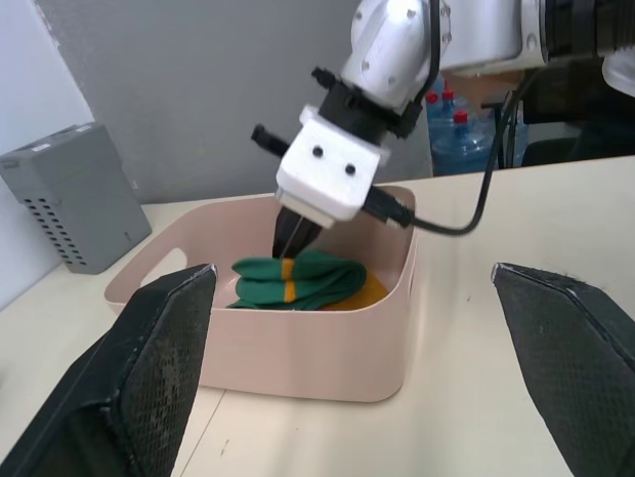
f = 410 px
Which is further off, the spot at (55, 222) or the container at (298, 351)?
the spot at (55, 222)

Find the distance between the spot at (276, 383) and the camera.
around 300mm

The spot at (577, 383) vs the spot at (342, 169): is the first one farther from the camera? Yes or no?
no

From the camera, how far is the spot at (39, 160)?
around 499mm

What is the distance between the container at (298, 351) and the spot at (577, 383), measured point to point?
around 212mm

What depth would a depth sensor at the camera report for the spot at (366, 285)?
around 378mm

What depth would a depth sensor at the camera report for the spot at (261, 456)?
around 275mm

